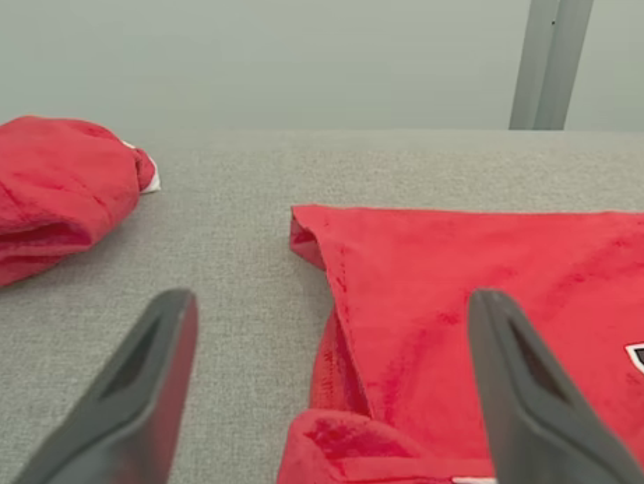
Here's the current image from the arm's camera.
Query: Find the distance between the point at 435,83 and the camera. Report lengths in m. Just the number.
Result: 0.854
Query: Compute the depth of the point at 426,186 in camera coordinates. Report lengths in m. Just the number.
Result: 0.441
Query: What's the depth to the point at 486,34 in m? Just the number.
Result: 0.830
